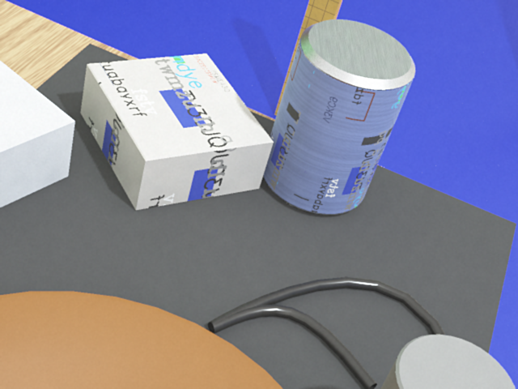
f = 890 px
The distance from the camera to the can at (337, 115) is 53 cm.
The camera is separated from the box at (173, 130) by 55 cm.
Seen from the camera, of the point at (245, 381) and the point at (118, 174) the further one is the point at (118, 174).
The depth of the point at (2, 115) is 52 cm.
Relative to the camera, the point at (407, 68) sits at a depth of 54 cm.
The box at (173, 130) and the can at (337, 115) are 10 cm apart.
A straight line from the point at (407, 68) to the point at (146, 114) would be 16 cm long.
